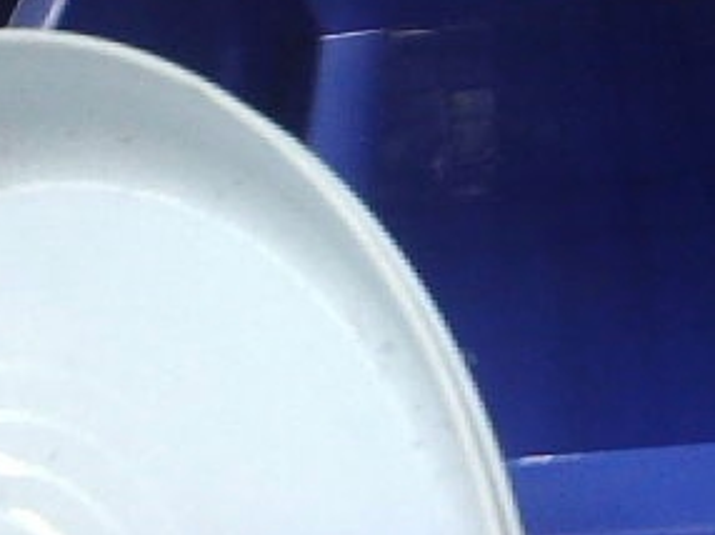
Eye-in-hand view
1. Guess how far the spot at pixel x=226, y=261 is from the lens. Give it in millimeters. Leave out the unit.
154
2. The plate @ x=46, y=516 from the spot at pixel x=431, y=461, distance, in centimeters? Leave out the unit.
5.2
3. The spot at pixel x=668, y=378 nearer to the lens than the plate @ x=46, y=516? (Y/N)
N
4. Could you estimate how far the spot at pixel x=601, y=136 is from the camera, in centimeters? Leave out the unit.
58.5
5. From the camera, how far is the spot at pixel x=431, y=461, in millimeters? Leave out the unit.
138
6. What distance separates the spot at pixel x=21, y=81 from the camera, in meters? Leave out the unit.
0.166
